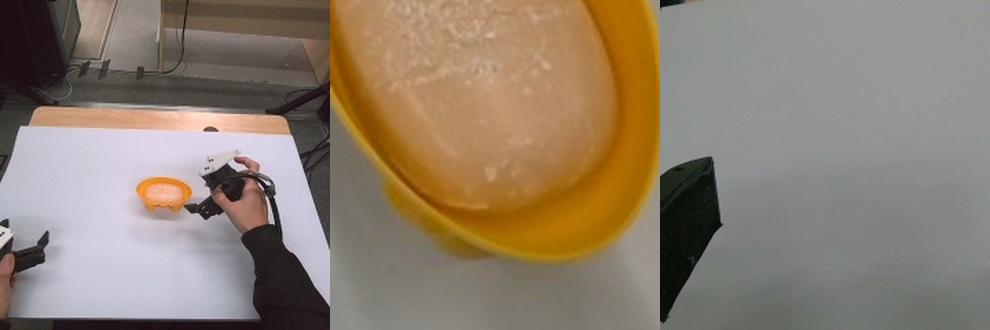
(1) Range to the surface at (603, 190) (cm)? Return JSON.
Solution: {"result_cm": 12.6}
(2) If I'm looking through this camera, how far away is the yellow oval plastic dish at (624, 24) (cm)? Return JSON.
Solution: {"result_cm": 13.5}
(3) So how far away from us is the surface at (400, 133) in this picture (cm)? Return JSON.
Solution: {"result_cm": 12.7}
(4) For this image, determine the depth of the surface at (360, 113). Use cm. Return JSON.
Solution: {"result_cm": 13.2}
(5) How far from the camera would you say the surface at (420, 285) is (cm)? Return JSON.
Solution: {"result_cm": 16.1}
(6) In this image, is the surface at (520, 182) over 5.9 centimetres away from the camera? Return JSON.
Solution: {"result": true}
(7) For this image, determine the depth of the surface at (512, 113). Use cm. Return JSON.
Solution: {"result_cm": 12.4}
